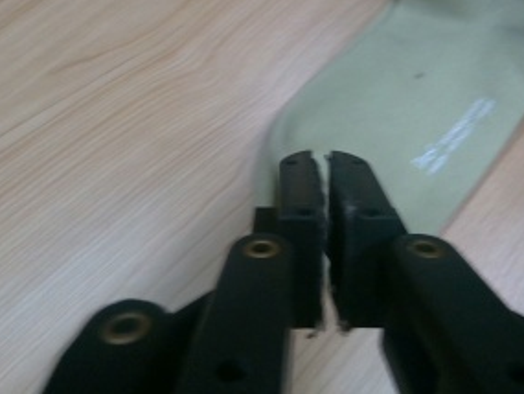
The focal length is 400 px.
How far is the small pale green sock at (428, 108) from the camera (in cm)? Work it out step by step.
Actual size ~ 8.1 cm
Endpoints: (357, 41), (489, 164)
Size in pixels = sqrt((489 - 357)**2 + (164 - 41)**2) = 180 px
Distance from the camera = focal length * actual size / size in pixels = 400 * 8.1 / 180 = 18.0 cm
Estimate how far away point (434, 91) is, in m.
0.177
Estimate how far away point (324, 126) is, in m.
0.171
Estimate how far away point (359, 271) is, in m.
0.081
